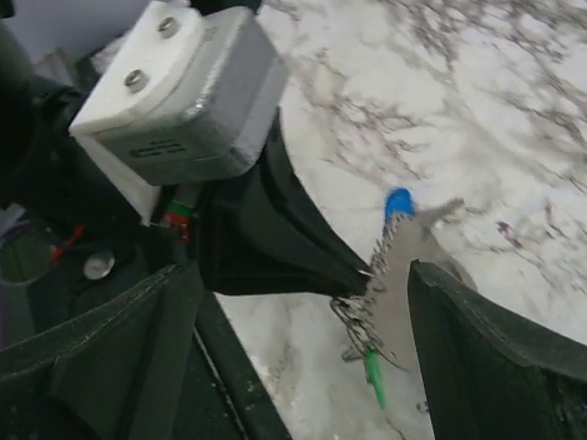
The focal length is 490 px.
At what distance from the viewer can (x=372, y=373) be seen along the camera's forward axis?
33.2cm

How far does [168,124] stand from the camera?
0.375ft

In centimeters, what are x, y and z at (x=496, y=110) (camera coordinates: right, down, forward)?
(17.0, -9.2, 39.8)

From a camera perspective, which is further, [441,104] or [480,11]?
[480,11]

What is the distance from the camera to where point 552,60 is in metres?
0.402

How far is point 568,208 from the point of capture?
33.9cm

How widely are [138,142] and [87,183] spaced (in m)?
0.080

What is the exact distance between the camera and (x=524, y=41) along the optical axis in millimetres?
422

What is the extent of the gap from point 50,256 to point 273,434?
11.50 inches

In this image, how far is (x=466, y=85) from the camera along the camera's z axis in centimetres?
42.1

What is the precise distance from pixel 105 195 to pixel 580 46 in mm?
404

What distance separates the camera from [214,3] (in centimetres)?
12.9

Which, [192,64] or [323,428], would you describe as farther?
[323,428]

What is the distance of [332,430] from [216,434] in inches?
3.40

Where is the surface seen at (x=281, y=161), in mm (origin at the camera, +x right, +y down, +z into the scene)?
(-5, -25, 205)

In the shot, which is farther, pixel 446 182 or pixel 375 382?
pixel 446 182

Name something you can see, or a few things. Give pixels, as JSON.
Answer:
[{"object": "keyring", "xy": [395, 283]}]

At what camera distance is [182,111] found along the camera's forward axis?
0.112 meters
